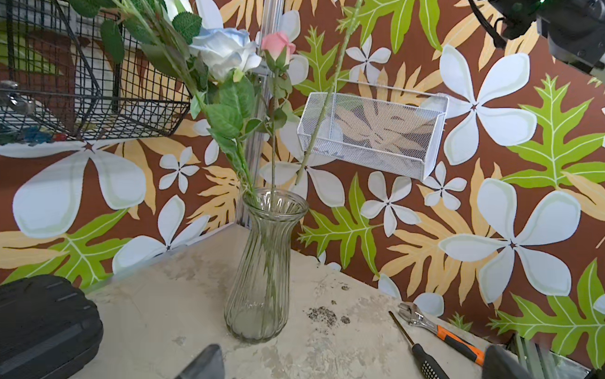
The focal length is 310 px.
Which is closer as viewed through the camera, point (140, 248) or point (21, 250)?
point (21, 250)

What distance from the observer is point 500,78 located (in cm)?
53.7

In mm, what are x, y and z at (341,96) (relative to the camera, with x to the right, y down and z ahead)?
(95, -202, 714)

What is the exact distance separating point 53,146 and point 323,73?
50.2 cm

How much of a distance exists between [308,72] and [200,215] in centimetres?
41.2

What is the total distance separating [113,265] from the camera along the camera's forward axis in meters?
0.637

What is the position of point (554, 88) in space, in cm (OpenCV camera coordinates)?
(45.6, -17.3, 49.4)

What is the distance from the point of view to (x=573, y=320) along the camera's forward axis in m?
0.546

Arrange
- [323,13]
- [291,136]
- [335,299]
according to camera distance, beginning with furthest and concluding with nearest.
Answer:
[291,136] → [323,13] → [335,299]

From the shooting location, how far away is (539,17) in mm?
285

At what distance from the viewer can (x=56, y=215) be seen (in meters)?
0.532

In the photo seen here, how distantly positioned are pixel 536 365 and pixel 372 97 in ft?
2.002

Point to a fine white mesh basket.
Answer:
(372,138)

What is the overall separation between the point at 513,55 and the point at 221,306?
0.682 m

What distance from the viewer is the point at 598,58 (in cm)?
25.6

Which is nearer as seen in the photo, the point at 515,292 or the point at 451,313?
the point at 515,292

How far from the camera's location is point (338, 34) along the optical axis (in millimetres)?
697

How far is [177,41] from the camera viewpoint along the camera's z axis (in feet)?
1.122
